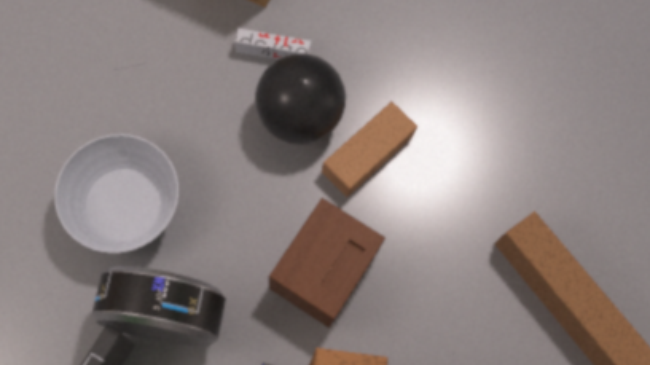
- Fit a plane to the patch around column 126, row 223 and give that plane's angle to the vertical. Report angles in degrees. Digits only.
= 90
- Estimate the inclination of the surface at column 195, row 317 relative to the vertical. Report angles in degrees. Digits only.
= 48
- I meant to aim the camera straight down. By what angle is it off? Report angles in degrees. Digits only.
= 18
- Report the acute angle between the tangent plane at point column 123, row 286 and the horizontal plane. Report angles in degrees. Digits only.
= 28
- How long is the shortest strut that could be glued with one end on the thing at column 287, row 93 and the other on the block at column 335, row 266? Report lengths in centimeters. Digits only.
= 4.6
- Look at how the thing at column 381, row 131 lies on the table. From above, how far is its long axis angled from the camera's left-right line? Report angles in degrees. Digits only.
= 44
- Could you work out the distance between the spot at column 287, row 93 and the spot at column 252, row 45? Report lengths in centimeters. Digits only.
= 8.0
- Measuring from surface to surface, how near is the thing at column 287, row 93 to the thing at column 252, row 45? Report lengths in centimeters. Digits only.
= 1.3
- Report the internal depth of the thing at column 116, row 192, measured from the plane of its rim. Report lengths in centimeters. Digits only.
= 3.0
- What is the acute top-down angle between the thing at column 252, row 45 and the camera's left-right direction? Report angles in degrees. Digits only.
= 10
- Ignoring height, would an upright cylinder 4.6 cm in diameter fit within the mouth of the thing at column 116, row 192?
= Yep.
